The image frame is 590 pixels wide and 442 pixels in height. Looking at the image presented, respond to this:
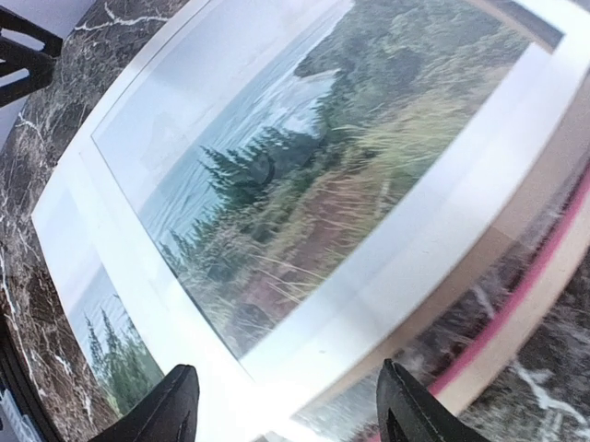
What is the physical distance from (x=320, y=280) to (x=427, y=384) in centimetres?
8.0

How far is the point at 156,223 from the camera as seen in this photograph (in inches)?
8.04

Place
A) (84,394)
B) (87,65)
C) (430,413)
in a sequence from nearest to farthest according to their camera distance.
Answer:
1. (430,413)
2. (84,394)
3. (87,65)

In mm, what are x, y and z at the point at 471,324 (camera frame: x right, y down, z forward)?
(94, 52, 135)

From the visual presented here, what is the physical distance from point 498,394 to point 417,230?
101mm

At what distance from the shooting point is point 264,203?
180mm

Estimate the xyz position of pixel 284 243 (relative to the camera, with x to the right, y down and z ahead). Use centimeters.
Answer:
(-0.1, 1.2, 17.1)

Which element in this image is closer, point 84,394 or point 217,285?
point 217,285

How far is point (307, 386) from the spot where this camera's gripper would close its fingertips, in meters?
0.069

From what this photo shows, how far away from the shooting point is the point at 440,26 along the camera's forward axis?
16.3cm

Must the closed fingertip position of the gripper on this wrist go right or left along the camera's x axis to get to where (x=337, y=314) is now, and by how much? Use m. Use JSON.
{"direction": "right", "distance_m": 0.026}

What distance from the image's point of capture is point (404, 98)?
16.4 cm

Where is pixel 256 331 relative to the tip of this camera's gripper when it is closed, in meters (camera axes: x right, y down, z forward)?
(-0.017, 0.008, 0.074)

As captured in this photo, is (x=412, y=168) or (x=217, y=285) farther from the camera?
(x=217, y=285)

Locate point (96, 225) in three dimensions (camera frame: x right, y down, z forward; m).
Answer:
(-0.155, 0.003, 0.227)

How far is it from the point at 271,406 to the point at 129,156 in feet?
0.680

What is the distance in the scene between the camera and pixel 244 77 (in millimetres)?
203

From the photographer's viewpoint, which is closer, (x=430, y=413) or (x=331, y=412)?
(x=430, y=413)

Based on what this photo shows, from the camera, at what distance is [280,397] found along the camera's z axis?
15.5cm

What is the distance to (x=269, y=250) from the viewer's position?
17.4 centimetres

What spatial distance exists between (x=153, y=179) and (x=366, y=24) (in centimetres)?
18.4

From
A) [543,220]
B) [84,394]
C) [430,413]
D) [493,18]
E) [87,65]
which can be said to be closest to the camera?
[430,413]

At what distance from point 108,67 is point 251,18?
0.174 m

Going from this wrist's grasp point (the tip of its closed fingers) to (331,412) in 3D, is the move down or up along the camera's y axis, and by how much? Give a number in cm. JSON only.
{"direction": "down", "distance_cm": 4.9}

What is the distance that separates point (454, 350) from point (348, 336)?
56 millimetres

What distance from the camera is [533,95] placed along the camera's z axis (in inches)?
5.41

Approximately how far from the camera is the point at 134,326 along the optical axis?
7.70 inches
